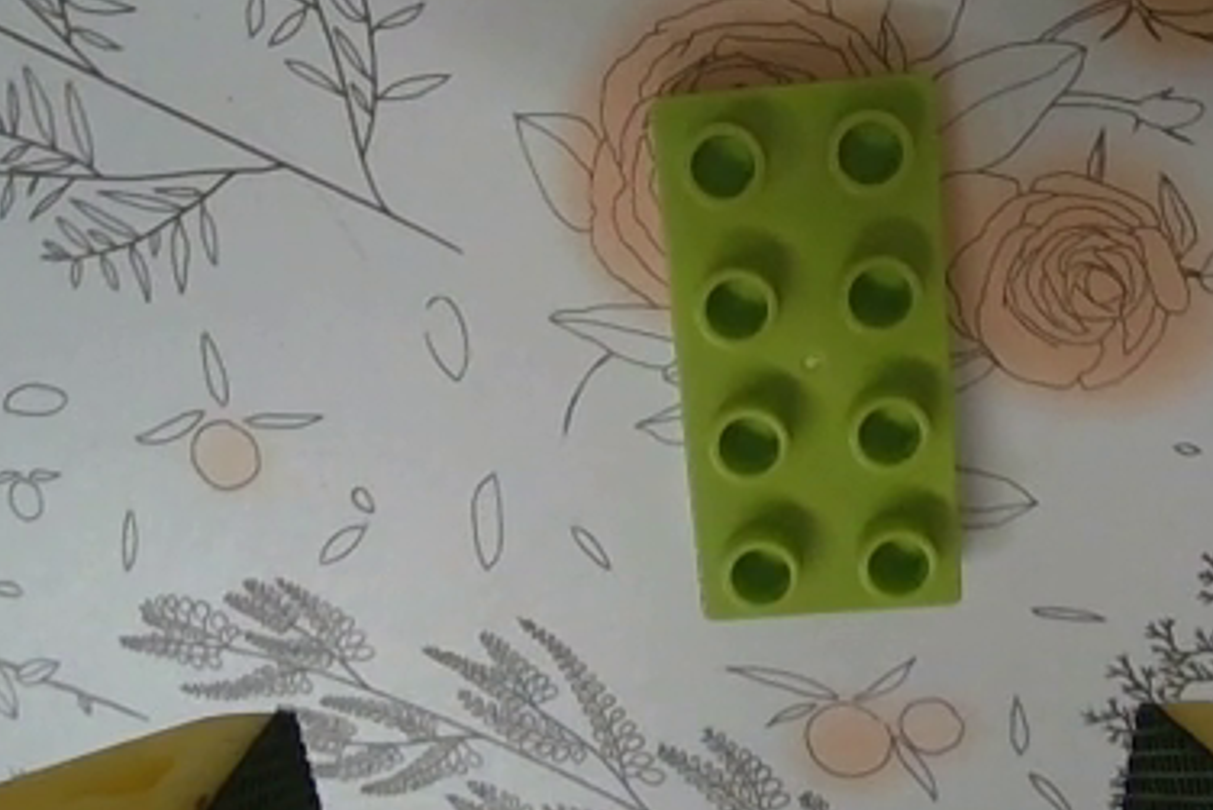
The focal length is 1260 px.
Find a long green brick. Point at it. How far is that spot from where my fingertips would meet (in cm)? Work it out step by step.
Where the fingertips would meet: pixel (722, 769), depth ≈ 9.3 cm
Long green brick: pixel (811, 350), depth ≈ 14.6 cm
Ahead = object depth − fingertip depth = 14.6 − 9.3 = 5.3 cm
Right of the fingertips ≈ 1.1 cm
Down from the fingertips ≈ -2.9 cm
Distance = √(ahead² + right² + down²) = √(5.3² + 1.1² + (-2.9)²) = 6.1 cm
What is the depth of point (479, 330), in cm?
15.8
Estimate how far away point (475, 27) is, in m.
0.150
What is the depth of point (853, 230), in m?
0.142
